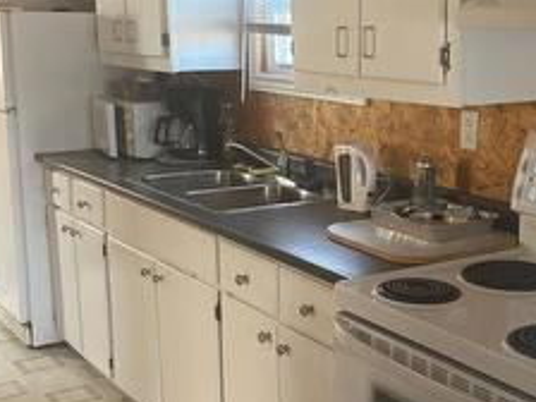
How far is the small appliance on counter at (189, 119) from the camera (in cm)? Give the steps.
Edges: (188, 76), (188, 157)
Real size ≈ 35.3 cm
Size in pixels = 157 - 76 = 81 px
Focal length ≈ 930 px
Distance from the camera = focal length · real size / size in pixels = 930 · 35.3 / 81 = 405.3 cm
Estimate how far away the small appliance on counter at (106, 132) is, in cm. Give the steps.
Edges: (103, 97), (108, 157)
Real size ≈ 26.8 cm
Size in pixels = √((108 - 103)² + (157 - 97)²) = 60 px
Distance from the camera = focal length · real size / size in pixels = 930 · 26.8 / 60 = 415.4 cm
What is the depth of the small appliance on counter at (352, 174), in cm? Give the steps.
Edges: (353, 144), (358, 213)
Real size ≈ 22.0 cm
Size in pixels = √((358 - 353)² + (213 - 144)²) = 69 px
Distance from the camera = focal length · real size / size in pixels = 930 · 22.0 / 69 = 296.5 cm
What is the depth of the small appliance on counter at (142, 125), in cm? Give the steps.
Edges: (139, 99), (139, 159)
Real size ≈ 25.9 cm
Size in pixels = 159 - 99 = 60 px
Distance from the camera = focal length · real size / size in pixels = 930 · 25.9 / 60 = 401.4 cm
